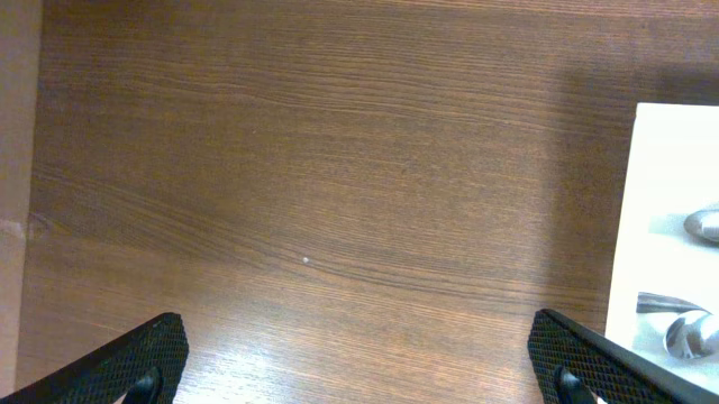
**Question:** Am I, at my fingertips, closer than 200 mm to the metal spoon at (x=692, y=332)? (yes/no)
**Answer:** no

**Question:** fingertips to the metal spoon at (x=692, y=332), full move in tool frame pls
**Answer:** right by 278 mm, down by 159 mm, forward by 154 mm

